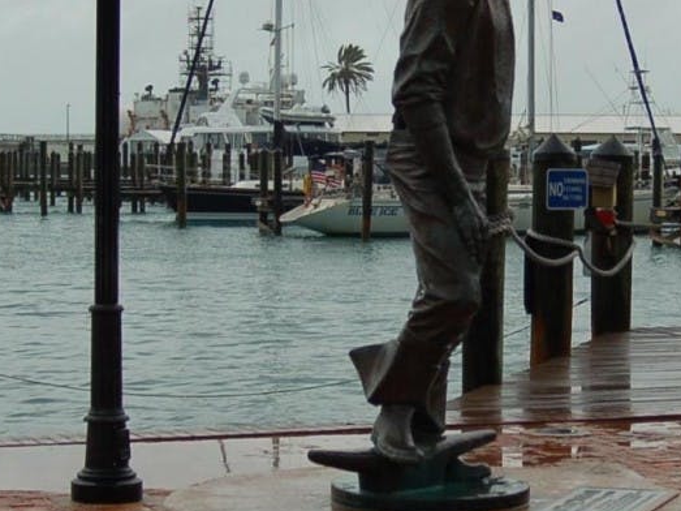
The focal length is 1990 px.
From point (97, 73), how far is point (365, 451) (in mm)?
2509

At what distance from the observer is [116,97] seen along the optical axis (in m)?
9.05

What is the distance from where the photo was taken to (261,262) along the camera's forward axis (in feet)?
175

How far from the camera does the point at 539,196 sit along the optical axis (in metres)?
15.8

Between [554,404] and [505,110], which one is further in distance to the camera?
[554,404]

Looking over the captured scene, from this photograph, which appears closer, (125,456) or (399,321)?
(125,456)

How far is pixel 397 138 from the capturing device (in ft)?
23.7

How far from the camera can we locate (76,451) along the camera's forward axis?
34.2 feet

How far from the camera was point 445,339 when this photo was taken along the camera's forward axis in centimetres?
727

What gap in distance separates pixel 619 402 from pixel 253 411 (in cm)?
1002

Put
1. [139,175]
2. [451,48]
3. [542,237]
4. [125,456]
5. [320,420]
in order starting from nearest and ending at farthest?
[451,48] → [125,456] → [542,237] → [320,420] → [139,175]

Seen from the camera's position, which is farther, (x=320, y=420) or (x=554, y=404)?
(x=320, y=420)

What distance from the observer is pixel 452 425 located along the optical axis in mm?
11265

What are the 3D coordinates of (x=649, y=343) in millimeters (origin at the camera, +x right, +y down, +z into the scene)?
(2567, 734, 16417)

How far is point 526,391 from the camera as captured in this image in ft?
43.5

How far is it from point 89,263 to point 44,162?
2874 cm

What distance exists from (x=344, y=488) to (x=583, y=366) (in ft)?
25.3

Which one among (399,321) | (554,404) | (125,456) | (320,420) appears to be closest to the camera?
(125,456)

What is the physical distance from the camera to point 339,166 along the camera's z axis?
247 ft

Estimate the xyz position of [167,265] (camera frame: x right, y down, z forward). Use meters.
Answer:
(-4.46, 0.25, 52.03)

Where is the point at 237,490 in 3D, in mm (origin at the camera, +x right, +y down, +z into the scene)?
(-379, 873, 7452)

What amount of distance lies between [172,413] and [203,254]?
3505 cm

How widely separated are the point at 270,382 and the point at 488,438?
719 inches
